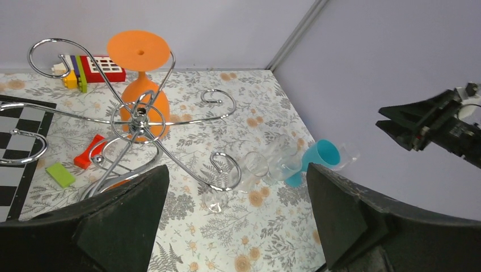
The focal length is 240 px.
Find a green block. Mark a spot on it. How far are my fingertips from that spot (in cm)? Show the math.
Where the fingertips would meet: pixel (238, 169), depth ≈ 14.9 cm
Green block: pixel (57, 171), depth ≈ 47.7 cm
Forward = object depth - fingertip depth = 47.7 - 14.9 = 32.8 cm
Right of the fingertips ≈ -36.2 cm
Down from the fingertips ≈ 4.6 cm
Total distance = √(forward² + right² + down²) = √(32.8² + (-36.2)² + 4.6²) = 49.1 cm
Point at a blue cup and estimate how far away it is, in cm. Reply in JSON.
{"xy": [321, 154], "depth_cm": 68.7}
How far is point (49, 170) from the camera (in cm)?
47.1
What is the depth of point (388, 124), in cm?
51.8
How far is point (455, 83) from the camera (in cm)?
60.8
